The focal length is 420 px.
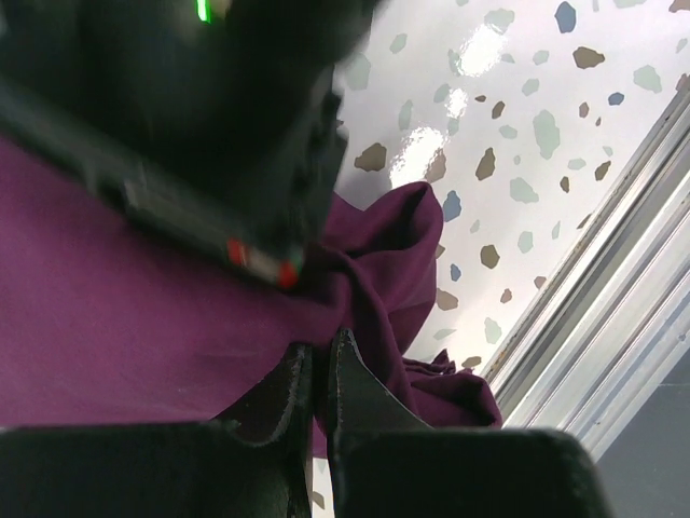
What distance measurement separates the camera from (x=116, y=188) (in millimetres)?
101

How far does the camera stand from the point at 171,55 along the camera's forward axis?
81mm

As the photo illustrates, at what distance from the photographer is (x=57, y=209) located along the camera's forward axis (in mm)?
178

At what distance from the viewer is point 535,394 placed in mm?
303

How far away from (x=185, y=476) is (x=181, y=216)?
3.21 inches

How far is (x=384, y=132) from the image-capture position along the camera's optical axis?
0.783 feet

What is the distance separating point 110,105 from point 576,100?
251 mm

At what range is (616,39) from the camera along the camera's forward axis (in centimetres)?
24.0

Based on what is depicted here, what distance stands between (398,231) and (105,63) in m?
0.144

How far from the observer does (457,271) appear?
269mm

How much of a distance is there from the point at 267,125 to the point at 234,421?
0.210ft

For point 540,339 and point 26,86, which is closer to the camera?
point 26,86

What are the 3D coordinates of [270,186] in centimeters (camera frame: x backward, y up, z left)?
(-11.2, 2.0, 2.2)

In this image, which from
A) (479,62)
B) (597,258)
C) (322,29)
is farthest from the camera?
(597,258)

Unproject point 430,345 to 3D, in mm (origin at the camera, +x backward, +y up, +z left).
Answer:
(-281, -56, -53)

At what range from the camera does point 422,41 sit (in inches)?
8.96

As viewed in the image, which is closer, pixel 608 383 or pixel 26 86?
pixel 26 86

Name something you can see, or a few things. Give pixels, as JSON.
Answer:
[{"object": "purple fabric", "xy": [130, 325]}]
